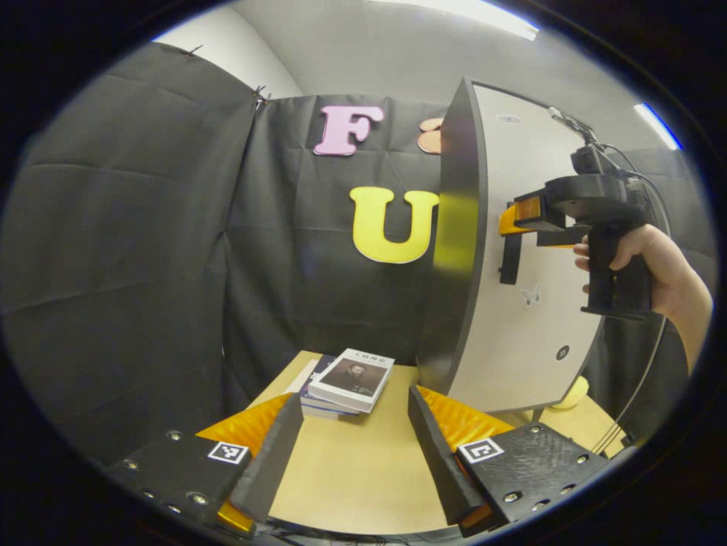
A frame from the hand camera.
### Depth estimate for the spot at (260, 142), please.
87.7 centimeters

### which one closer to camera, the spot at (304, 454) or the spot at (258, 237)?
the spot at (304, 454)

### What's the camera depth reading for the spot at (408, 309)?
92.7 centimeters

